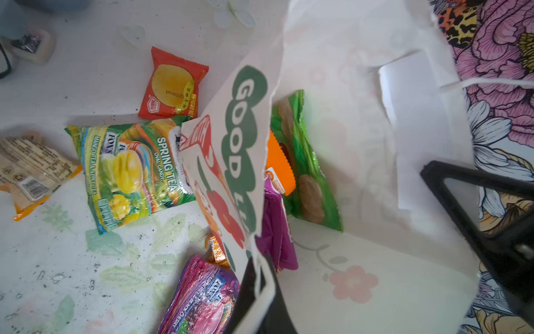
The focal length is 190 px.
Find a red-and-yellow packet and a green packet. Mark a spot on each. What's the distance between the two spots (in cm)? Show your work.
Red-and-yellow packet: at (171, 94), depth ≈ 28.9 cm
Green packet: at (136, 183), depth ≈ 22.3 cm
Offset in the image plane ≈ 12.2 cm
Depth offset = 28.9 − 22.3 = 6.6 cm
Total distance = √(offset in the image plane² + depth offset²) = √(12.2² + 6.6²) = 13.9 cm
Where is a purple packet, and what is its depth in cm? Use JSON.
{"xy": [199, 311], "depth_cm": 26.4}
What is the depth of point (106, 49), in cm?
27.4
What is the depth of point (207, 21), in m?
0.35
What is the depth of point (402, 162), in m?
0.17
